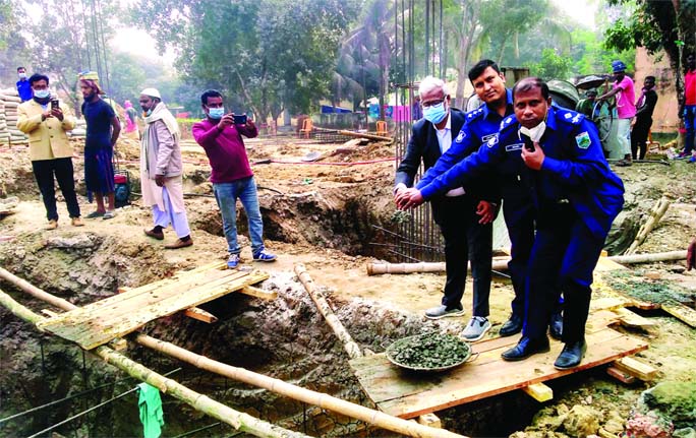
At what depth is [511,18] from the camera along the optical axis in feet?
88.3

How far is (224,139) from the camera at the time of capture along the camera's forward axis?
5.15m

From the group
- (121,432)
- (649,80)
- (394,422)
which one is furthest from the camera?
(649,80)

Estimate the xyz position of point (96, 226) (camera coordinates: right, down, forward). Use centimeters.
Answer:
(-331, 9, 695)

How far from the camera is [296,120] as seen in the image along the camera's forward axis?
2908cm

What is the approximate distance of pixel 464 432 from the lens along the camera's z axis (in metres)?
3.49

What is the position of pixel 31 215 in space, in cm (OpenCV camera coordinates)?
(-474, -5, 790)

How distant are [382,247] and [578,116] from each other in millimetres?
6304

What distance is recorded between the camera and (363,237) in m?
9.40

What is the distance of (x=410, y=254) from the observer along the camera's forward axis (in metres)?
7.45

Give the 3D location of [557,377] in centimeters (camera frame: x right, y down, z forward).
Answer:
(119, 90, 300)

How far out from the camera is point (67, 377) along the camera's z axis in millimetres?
6098

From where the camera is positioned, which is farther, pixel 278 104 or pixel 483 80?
pixel 278 104

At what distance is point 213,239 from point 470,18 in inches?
1027

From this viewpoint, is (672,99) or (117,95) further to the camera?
(117,95)

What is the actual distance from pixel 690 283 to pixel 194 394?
420 cm

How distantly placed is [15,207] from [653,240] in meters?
9.07

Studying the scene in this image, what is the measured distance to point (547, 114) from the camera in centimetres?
279

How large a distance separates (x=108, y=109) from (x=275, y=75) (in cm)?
1913

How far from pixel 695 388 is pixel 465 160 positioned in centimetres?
173

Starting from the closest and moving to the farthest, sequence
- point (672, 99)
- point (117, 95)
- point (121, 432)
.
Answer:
point (121, 432)
point (672, 99)
point (117, 95)

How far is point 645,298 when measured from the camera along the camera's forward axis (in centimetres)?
419

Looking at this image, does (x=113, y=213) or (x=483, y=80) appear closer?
(x=483, y=80)
